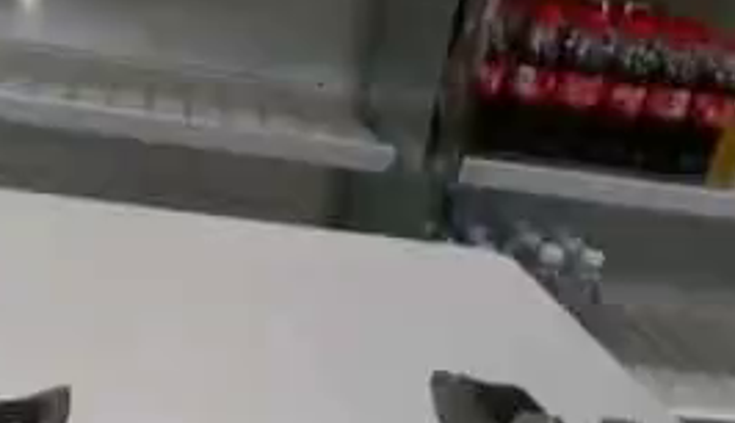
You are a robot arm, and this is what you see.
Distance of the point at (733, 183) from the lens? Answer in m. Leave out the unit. 1.52
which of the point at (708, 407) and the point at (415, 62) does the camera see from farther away point at (708, 407)
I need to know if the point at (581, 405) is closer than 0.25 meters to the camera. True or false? false
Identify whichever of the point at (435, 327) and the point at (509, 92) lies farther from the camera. point at (509, 92)
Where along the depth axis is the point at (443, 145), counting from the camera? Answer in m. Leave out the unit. 1.28
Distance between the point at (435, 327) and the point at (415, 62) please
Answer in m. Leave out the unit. 0.83
